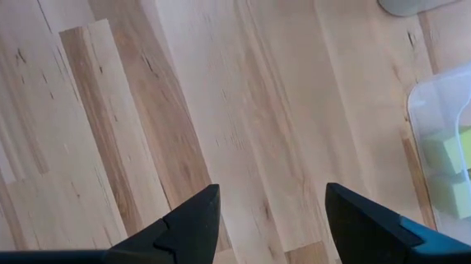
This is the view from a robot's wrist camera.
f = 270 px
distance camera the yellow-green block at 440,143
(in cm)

22 centimeters.

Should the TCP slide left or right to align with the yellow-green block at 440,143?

Right.

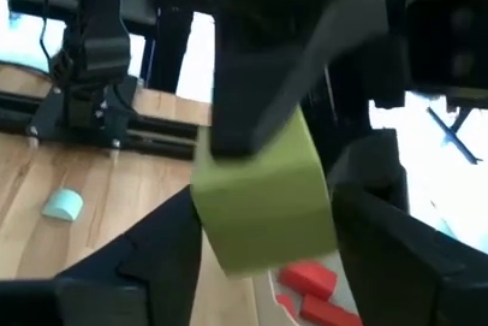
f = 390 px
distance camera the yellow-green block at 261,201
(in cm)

10 centimeters.

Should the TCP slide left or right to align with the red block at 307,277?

Right.

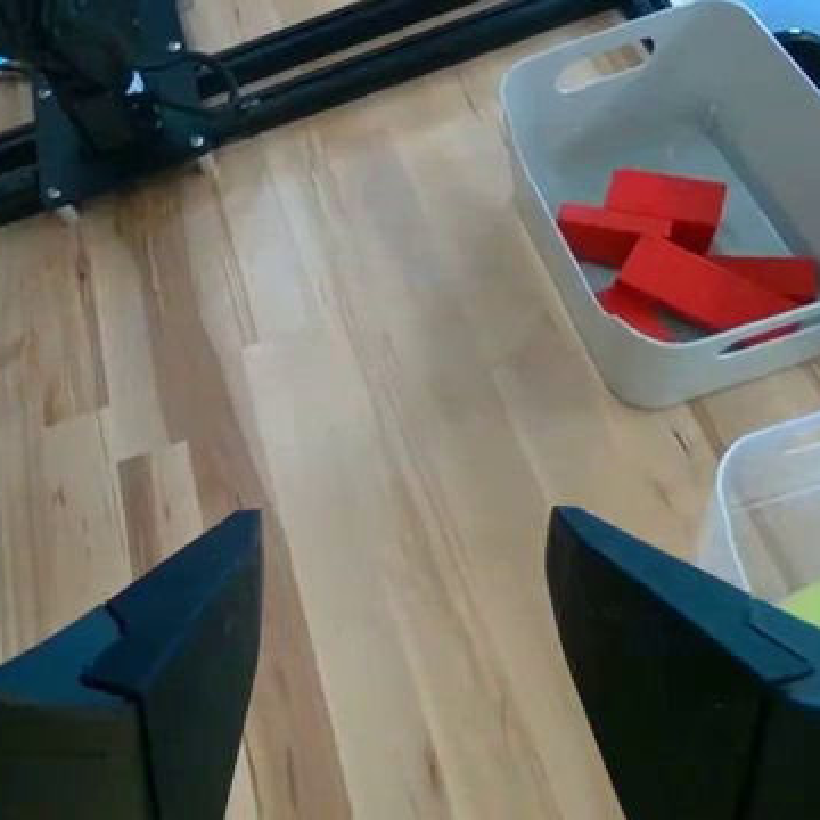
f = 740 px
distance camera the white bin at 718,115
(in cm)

43 centimeters.

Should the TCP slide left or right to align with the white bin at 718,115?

Right.

